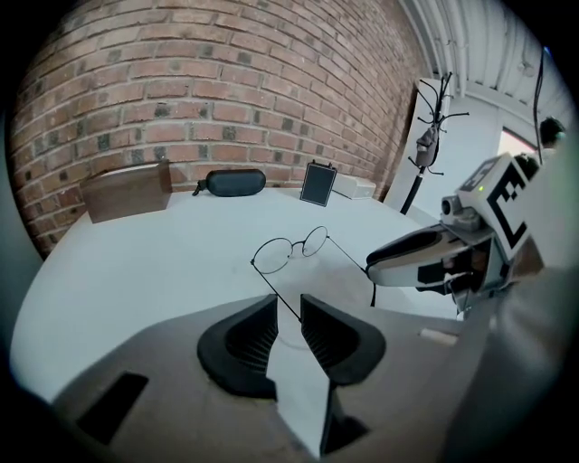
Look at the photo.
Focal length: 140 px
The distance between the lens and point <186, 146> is 286 millimetres.
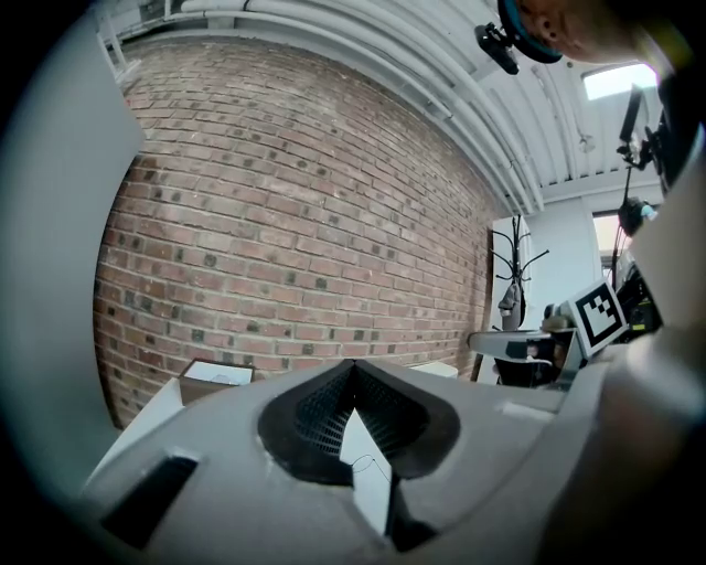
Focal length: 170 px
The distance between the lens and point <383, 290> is 689 millimetres.
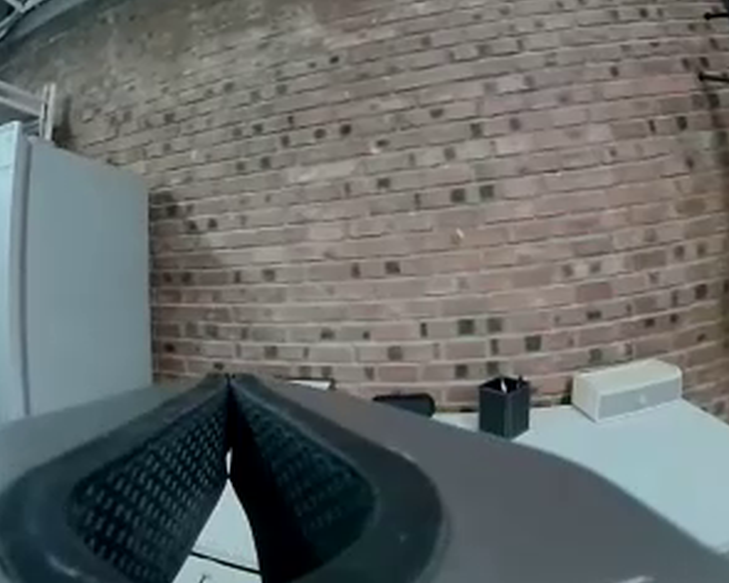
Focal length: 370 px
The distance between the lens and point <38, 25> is 1100 millimetres.
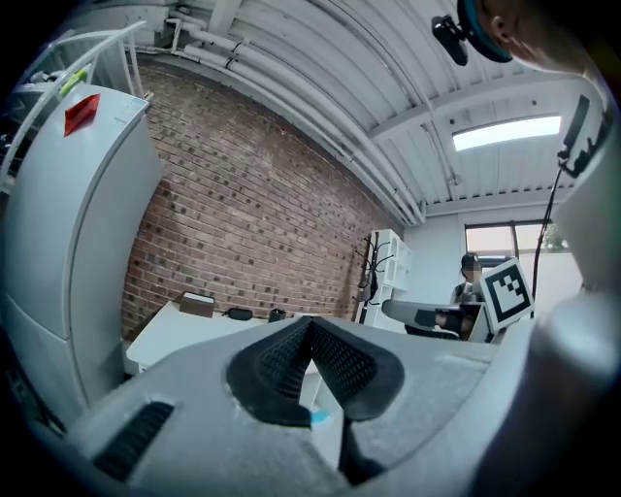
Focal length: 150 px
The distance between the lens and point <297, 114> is 1075 millimetres.
